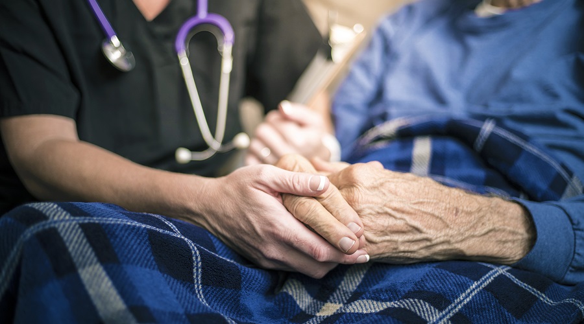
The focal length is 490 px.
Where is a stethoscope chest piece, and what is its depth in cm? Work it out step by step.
Pixel: (118, 54)
Endpoints: (105, 40), (132, 69)
Size in the image = √((132 - 105)² + (69 - 40)²) = 40 px
True size ≈ 4.3 cm
Distance from the camera = focal length · true size / size in the image = 490 · 4.3 / 40 = 52.7 cm
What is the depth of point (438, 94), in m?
0.647
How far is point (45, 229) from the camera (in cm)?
33.5
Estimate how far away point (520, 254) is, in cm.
46.0
